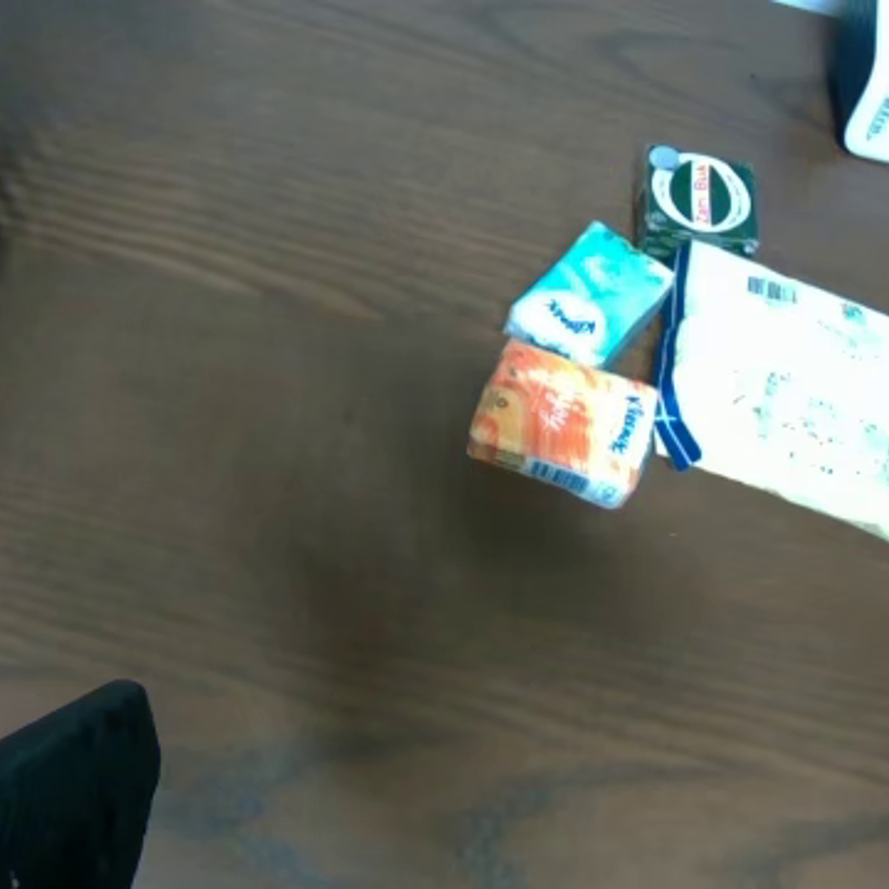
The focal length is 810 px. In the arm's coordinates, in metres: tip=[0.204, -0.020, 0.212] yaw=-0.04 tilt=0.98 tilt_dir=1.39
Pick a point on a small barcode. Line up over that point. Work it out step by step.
Small barcode: at (764, 287)
Where the gripper would land: (406, 834)
Offset right in the picture ≈ 0.146 m
Offset up in the picture ≈ 0.236 m
Picture right, in the arm's axes = (cos(yaw), sin(yaw)) = (cos(-0.04), sin(-0.04)) = (0.999, -0.040)
Picture up, in the arm's axes = (-sin(yaw), cos(yaw)) = (0.040, 0.999)
Move = offset right × picture right + offset up × picture up = 0.146 × (0.999, -0.040) + 0.236 × (0.040, 0.999) = (0.155, 0.230) m
Target = tip + move = (0.204, -0.020) + (0.155, 0.230) = (0.359, 0.210) m
Distance to move = √(0.155² + 0.230²) = 0.277 m
Lined up to begin with (within 0.02 m)? 0.277 ≥ 0.02, so no
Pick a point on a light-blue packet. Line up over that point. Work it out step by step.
Light-blue packet: at (588, 307)
Where the gripper would land: (406, 834)
Offset right in the picture ≈ 0.062 m
Offset up in the picture ≈ 0.219 m
Picture right, in the arm's axes = (cos(yaw), sin(yaw)) = (cos(-0.04), sin(-0.04)) = (0.999, -0.040)
Picture up, in the arm's axes = (-sin(yaw), cos(yaw)) = (0.040, 0.999)
Move = offset right × picture right + offset up × picture up = 0.062 × (0.999, -0.040) + 0.219 × (0.040, 0.999) = (0.071, 0.216) m
Target = tip + move = (0.204, -0.020) + (0.071, 0.216) = (0.275, 0.196) m
Distance to move = √(0.071² + 0.216²) = 0.227 m
Lined up to begin with (within 0.02 m)? 0.227 ≥ 0.02, so no
